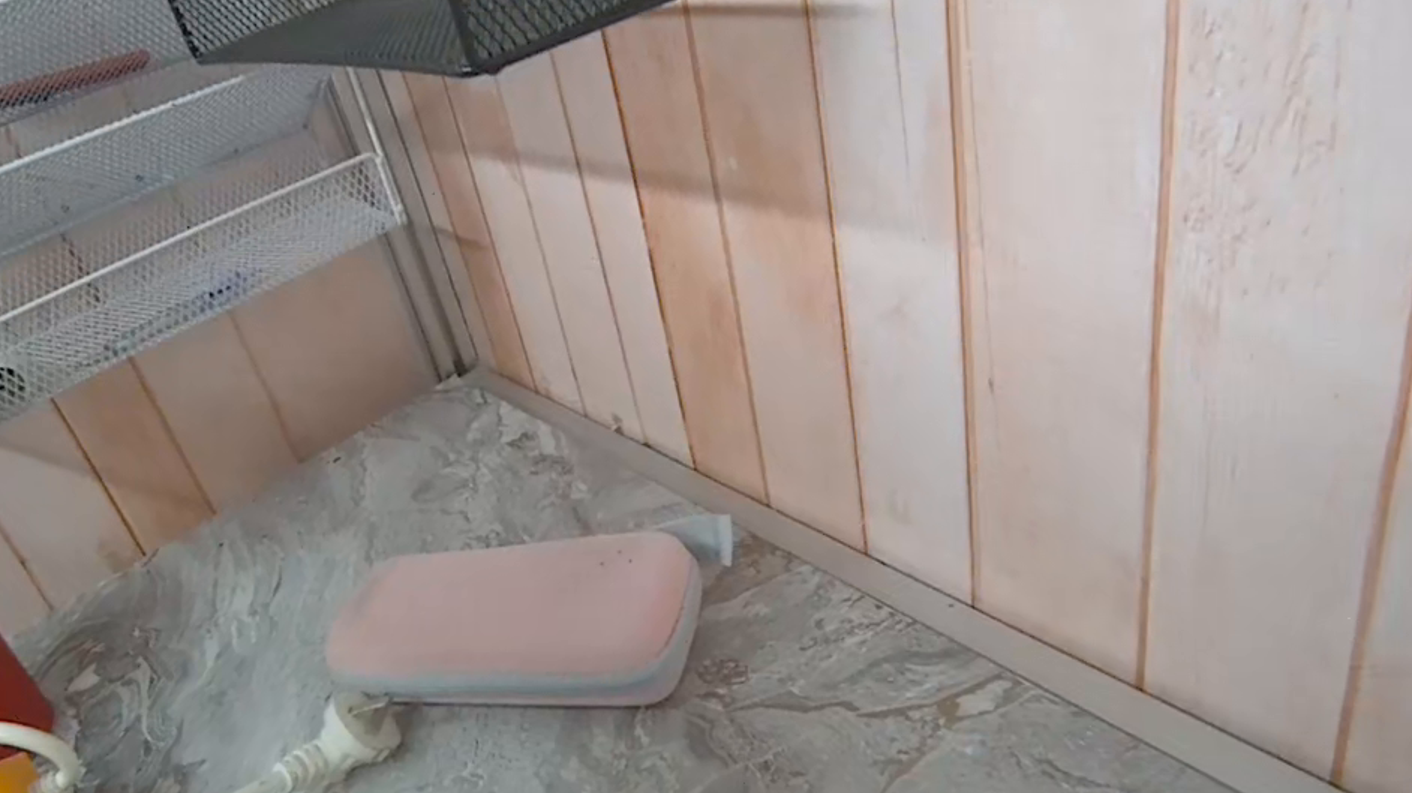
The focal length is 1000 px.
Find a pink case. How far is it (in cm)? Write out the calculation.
Pixel: (546, 619)
Endpoints: (514, 547), (514, 703)
Size in the image = 703 - 547 = 156 px
Actual size ≈ 6.9 cm
Distance from the camera = focal length * actual size / size in the image = 1000 * 6.9 / 156 = 44.2 cm
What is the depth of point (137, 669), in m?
0.56
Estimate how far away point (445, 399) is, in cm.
73.1
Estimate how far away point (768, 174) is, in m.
0.45
